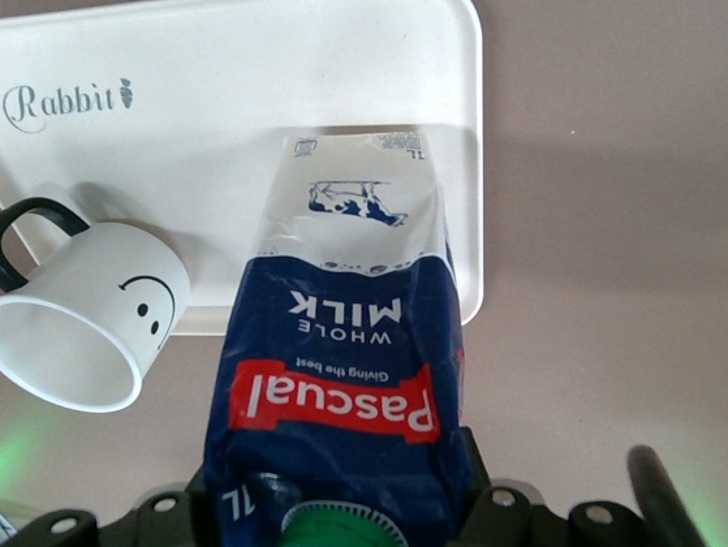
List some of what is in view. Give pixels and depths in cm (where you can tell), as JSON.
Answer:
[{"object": "cup", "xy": [85, 327]}, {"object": "carton", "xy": [339, 340], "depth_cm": 14.9}]

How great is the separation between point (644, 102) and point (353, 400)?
0.726 feet

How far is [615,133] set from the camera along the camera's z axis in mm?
260

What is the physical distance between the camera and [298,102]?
0.27m

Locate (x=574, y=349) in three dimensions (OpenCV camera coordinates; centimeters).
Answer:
(15.1, 5.5, 35.6)

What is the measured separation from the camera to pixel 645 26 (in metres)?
0.23

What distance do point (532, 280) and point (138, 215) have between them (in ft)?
0.85

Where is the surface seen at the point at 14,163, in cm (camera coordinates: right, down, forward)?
(-22.0, -7.0, 32.1)

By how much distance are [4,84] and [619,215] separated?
362 millimetres

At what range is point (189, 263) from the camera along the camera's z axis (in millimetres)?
352

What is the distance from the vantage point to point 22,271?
0.37 m

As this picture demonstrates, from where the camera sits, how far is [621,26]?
229 mm

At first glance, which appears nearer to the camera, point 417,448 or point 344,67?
point 417,448

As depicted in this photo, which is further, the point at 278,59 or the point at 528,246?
the point at 528,246

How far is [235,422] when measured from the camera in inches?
4.93

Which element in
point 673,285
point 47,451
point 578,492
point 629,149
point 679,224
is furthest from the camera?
point 47,451

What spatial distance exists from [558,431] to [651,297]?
15.2 centimetres

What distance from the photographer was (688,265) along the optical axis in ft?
0.99
